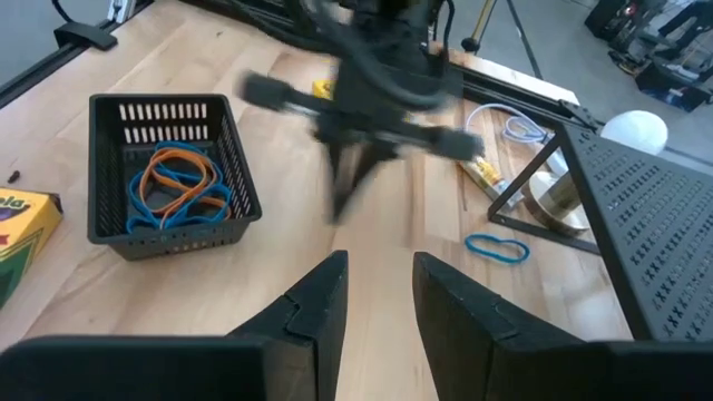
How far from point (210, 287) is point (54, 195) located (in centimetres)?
13.8

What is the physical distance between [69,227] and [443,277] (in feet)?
1.041

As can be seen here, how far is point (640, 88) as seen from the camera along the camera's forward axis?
344.7 centimetres

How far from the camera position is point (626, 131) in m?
0.375

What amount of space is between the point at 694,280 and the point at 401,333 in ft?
0.680

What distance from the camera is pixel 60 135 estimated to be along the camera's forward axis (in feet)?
1.103

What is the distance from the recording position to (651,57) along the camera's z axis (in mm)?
3495

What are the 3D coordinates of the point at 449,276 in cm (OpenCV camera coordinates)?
(2.2, 1.8, 8.5)

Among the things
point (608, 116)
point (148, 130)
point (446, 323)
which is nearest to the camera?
point (446, 323)

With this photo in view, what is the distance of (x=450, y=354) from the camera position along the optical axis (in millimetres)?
76

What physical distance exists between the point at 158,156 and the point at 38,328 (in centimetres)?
16.1

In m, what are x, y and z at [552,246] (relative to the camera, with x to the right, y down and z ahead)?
(0.238, 0.054, 0.432)

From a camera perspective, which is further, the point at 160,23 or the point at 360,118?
the point at 160,23

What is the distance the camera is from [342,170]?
280 mm

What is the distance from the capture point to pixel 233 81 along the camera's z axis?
1.502 ft

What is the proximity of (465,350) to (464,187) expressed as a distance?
40.5 centimetres

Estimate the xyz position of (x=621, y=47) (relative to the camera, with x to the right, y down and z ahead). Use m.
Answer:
(2.810, -1.627, 3.756)

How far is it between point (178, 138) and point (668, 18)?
4864 millimetres

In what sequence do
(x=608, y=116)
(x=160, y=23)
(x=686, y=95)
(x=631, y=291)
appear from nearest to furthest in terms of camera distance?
(x=631, y=291) → (x=160, y=23) → (x=608, y=116) → (x=686, y=95)

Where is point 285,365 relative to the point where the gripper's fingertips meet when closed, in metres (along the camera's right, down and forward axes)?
(-0.018, 0.000, -0.069)

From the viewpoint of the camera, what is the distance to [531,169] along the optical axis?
0.367 meters

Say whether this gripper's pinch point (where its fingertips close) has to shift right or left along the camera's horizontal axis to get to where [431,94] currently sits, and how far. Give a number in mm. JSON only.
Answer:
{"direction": "right", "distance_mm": 35}

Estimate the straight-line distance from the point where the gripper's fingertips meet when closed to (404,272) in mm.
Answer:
247

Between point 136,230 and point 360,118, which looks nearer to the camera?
point 360,118

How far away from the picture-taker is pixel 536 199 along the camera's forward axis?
0.455 m

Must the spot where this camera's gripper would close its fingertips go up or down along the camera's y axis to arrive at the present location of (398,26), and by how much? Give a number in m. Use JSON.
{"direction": "up", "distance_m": 0.139}

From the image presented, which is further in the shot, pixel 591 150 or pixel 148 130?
pixel 148 130
